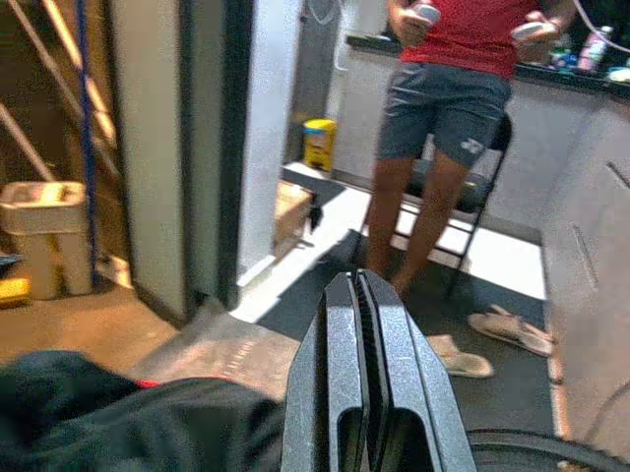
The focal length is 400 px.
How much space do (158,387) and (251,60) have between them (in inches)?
31.62

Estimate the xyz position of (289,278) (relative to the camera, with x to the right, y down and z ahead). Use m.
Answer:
(-0.088, 0.168, 1.444)

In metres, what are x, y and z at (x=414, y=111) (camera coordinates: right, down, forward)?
(0.290, -0.349, 1.143)

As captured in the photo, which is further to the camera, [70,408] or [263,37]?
[263,37]

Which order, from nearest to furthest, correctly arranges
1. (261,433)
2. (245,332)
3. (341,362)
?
(341,362) → (261,433) → (245,332)

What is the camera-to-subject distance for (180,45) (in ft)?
2.621

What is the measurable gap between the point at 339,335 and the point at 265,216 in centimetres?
119.4

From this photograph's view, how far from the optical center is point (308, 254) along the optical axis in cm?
160.4

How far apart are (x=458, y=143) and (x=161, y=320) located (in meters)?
0.995

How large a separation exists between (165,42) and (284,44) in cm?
32.9

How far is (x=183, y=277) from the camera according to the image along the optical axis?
1.044 m

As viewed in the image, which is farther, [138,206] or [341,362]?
[138,206]

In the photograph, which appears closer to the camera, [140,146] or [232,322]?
[140,146]

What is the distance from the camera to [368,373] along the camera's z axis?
0.075m

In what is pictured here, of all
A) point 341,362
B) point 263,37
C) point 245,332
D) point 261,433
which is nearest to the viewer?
point 341,362

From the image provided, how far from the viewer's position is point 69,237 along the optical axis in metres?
1.162

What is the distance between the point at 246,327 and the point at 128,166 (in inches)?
22.14

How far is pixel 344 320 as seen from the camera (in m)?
0.082

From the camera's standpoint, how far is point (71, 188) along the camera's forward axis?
1.185 m

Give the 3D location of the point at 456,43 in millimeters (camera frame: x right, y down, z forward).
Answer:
(385, -512, 1071)

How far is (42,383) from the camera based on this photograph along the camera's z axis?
0.316m

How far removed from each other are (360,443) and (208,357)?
3.574ft

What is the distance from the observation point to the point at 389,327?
81 millimetres
